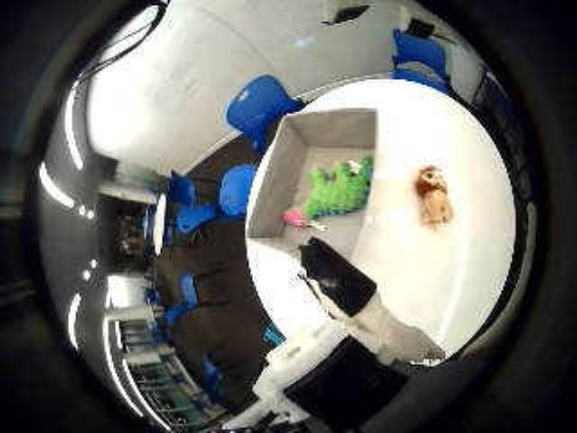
<question>depth from camera for the point at (237, 134)
(in metres)</question>
<answer>2.34 metres</answer>
<question>Can you tell how far the point at (390, 208) is from the camera, in metres?</question>
<answer>0.29 metres</answer>
<question>Pick the nearer of the point at (175, 253) and the point at (285, 150).</question>
<answer>The point at (285, 150)</answer>
